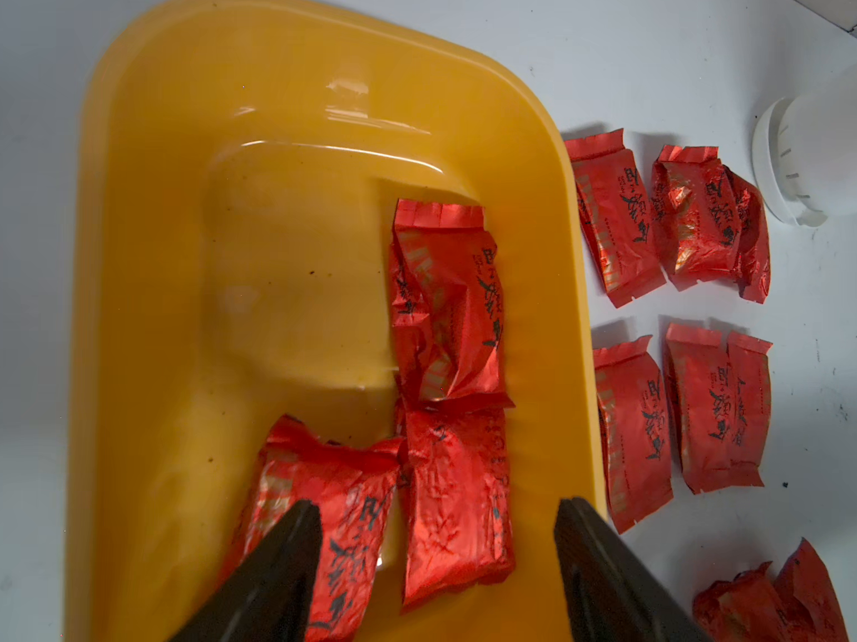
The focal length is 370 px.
- How far must the arm move sideways so the gripper is aligned with the shallow mustard-yellow plastic storage box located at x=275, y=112?
1. left 0.070 m
2. right 0.070 m
- 1. left 0.070 m
- How far does the TCP still need to travel forward to reach the level of the shallow mustard-yellow plastic storage box?
1. 0.111 m
2. 0.162 m
- 1. 0.111 m
